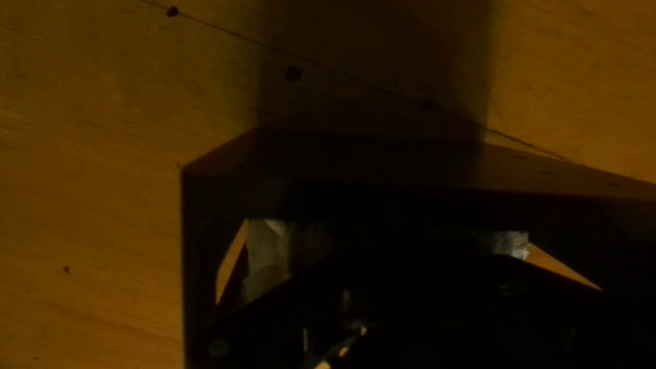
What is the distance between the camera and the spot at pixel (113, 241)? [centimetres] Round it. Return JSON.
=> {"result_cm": 23}
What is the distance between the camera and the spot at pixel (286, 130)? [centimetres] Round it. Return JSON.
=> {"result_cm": 20}
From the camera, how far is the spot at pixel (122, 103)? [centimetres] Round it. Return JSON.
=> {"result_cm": 21}
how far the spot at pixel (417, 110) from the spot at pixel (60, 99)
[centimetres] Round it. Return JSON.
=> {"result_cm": 20}
